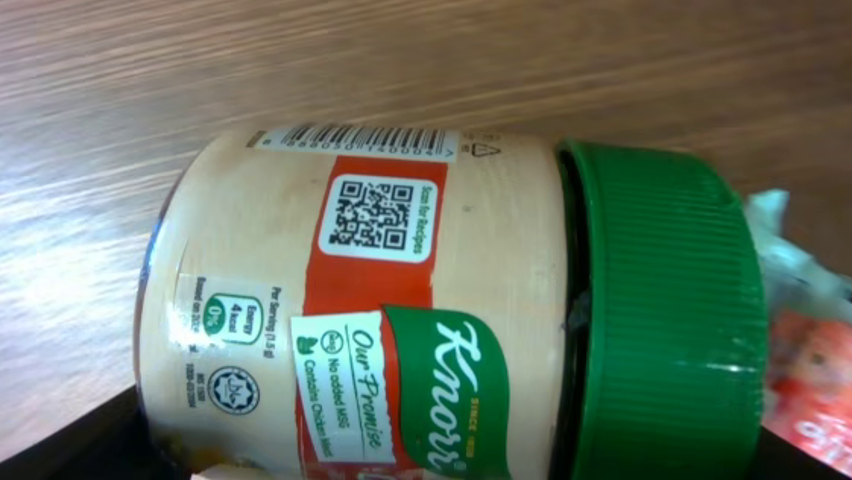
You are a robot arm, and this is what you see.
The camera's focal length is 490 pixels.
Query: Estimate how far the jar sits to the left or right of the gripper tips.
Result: Roughly 4 millimetres to the right.
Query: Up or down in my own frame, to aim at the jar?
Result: Up, toward the jar.
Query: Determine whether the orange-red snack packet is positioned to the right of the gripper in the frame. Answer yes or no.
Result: yes
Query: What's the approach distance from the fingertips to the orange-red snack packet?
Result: Estimated 28 millimetres.
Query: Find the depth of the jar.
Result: It's 61 millimetres away.
